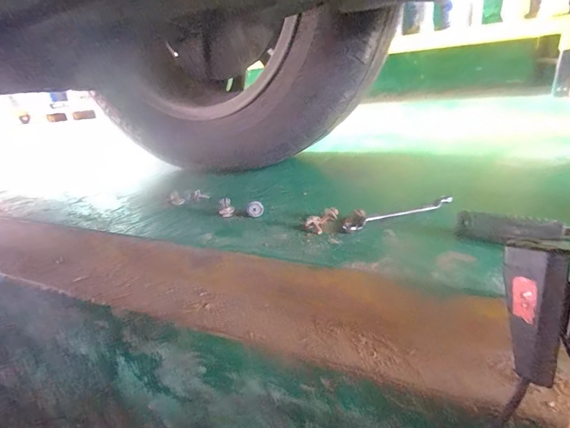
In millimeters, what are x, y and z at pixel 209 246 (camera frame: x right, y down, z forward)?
(-82, 37, 389)

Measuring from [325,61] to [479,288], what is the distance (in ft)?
1.23

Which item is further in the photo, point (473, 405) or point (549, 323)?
point (473, 405)

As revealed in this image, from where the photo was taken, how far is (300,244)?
36.0cm

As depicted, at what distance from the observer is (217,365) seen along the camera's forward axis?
0.36 metres

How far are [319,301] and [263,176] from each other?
0.33 m

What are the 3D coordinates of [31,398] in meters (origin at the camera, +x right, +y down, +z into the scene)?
(-0.392, 0.287, 0.545)

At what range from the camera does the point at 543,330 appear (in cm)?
16.3

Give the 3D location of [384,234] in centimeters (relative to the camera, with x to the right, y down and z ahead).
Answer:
(10.3, 2.1, 35.5)

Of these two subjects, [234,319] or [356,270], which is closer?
[356,270]

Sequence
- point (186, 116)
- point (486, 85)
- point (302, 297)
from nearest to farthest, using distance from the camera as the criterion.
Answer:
point (302, 297) < point (186, 116) < point (486, 85)

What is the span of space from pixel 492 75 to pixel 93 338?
6.473 ft

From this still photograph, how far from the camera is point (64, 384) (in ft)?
1.77

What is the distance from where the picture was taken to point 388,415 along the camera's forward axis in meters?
0.27

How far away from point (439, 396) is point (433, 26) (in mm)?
1355

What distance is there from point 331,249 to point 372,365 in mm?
114

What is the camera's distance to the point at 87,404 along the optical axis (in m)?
0.53

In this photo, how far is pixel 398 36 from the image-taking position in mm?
1306

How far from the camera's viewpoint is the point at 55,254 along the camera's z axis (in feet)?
1.73

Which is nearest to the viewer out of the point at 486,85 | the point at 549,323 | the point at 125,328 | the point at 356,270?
the point at 549,323

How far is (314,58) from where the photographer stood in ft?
1.65

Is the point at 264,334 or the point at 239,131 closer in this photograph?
the point at 264,334

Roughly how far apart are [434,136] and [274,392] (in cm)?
136.3
